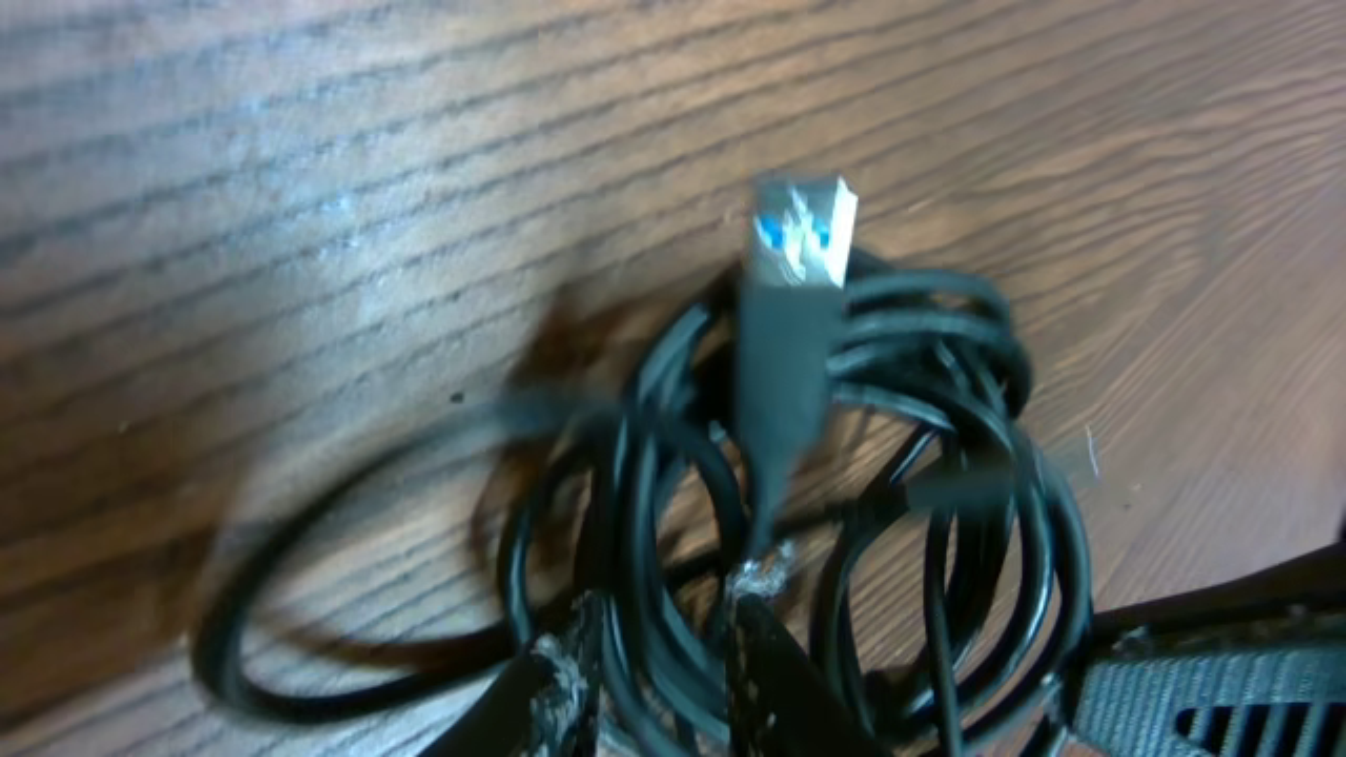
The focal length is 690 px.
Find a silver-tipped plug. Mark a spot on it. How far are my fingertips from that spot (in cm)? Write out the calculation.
Where the fingertips would meet: at (667, 622), depth ~ 9.5 cm
Silver-tipped plug: at (806, 207), depth ~ 11.6 cm
Forward = object depth - fingertip depth = 11.6 - 9.5 = 2.1 cm
Right of the fingertips ~ 2.3 cm
Down from the fingertips ~ -6.3 cm
Total distance = sqrt(forward**2 + right**2 + down**2) = sqrt(2.1**2 + 2.3**2 + (-6.3)**2) = 7.0 cm
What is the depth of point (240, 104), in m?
0.10
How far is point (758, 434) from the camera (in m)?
0.12
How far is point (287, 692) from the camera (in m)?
0.10
